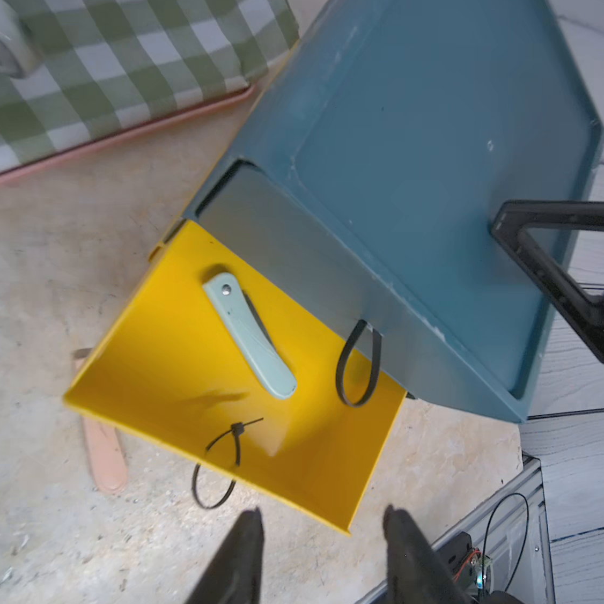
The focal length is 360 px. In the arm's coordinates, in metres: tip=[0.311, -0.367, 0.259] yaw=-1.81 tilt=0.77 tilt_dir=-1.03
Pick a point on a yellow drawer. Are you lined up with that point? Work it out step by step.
Yellow drawer: pixel (144, 381)
Spot straight below the gripper: (167, 408)
Gap right in the picture ~ -0.015 m
Gap up in the picture ~ 0.018 m
Picture right, in the arm's axes = (cos(yaw), sin(yaw)) = (cos(-1.81), sin(-1.81)) = (-0.237, -0.972)
Picture up, in the arm's axes = (-sin(yaw), cos(yaw)) = (0.972, -0.237)
Move = gap right * picture right + gap up * picture up = -0.015 * (-0.237, -0.972) + 0.018 * (0.972, -0.237) = (0.021, 0.010) m
Goal = tip + move = (0.311, -0.367) + (0.021, 0.010) = (0.332, -0.357) m
Distance to move = sqrt(0.021**2 + 0.010**2) = 0.023 m
Lined up (within 0.02 m)? 0.023 >= 0.02, so no
